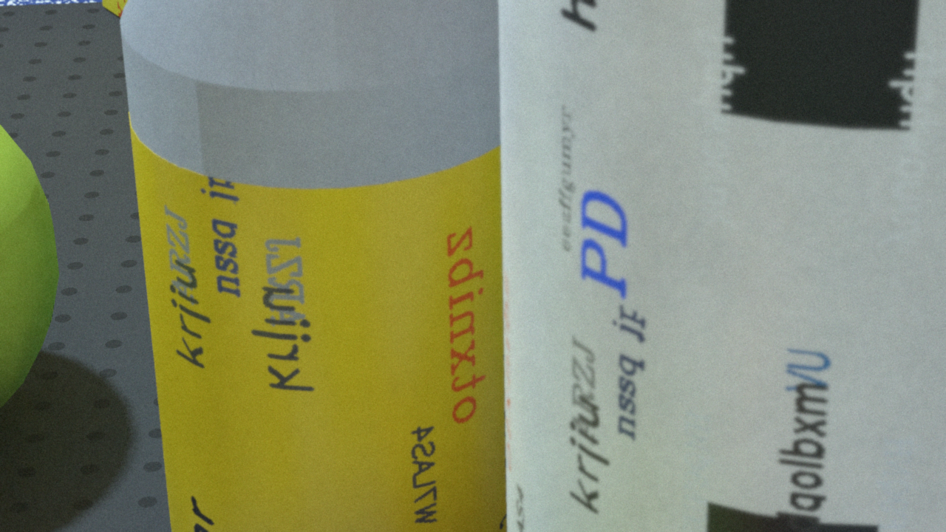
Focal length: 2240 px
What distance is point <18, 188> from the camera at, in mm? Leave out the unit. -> 412
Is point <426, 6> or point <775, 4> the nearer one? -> point <775, 4>
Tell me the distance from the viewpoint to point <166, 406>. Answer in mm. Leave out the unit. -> 362
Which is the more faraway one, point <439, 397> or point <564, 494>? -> point <439, 397>
